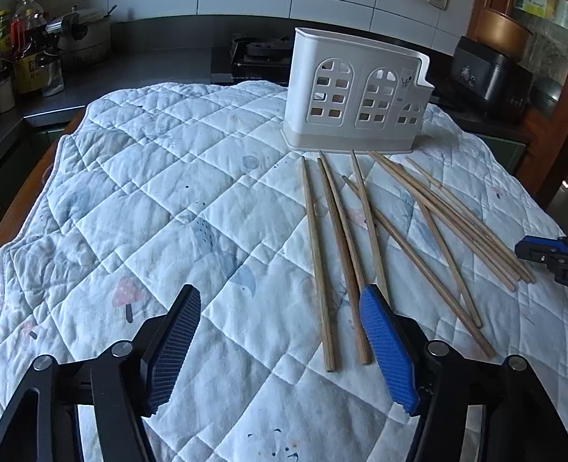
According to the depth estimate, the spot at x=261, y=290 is 21 cm from the camera.
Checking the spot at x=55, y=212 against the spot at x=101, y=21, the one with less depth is the spot at x=55, y=212.
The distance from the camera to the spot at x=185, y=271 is 21 cm.
